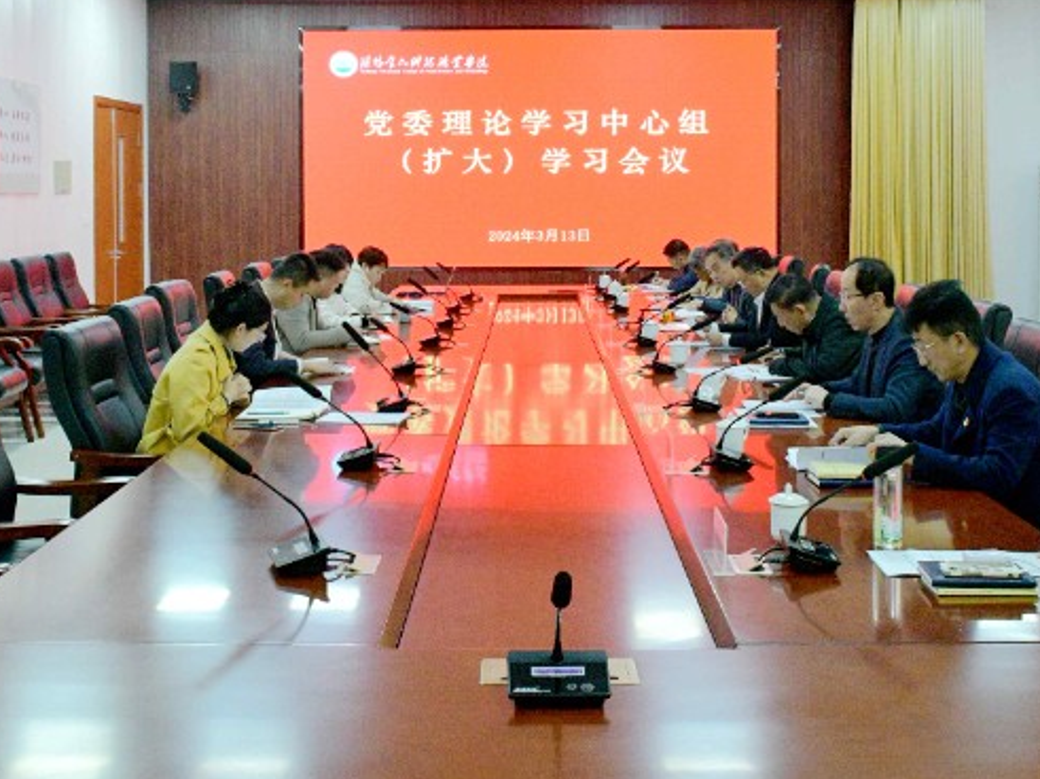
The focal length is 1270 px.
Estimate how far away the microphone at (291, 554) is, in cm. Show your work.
Edge pixels: (196, 437), (333, 569)
Actual size across the view ≈ 39.7 cm
Size in the image = √((333 - 196)² + (569 - 437)²) = 190 px
Depth = focal length × actual size / size in the image = 1270 × 39.7 / 190 = 265.4 cm
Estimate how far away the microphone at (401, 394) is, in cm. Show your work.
Edge pixels: (344, 320), (397, 409)
Actual size across the view ≈ 38.1 cm
Size in the image = √((397 - 344)² + (409 - 320)²) = 104 px
Depth = focal length × actual size / size in the image = 1270 × 38.1 / 104 = 465.3 cm
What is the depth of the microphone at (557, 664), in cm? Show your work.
Edge pixels: (558, 571), (557, 708)
Actual size across the view ≈ 21.3 cm
Size in the image = √((558 - 557)² + (708 - 571)²) = 137 px
Depth = focal length × actual size / size in the image = 1270 × 21.3 / 137 = 197.5 cm
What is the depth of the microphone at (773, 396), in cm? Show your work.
Edge pixels: (794, 377), (728, 471)
Actual size across the view ≈ 31.2 cm
Size in the image = √((794 - 728)² + (471 - 377)²) = 115 px
Depth = focal length × actual size / size in the image = 1270 × 31.2 / 115 = 344.6 cm
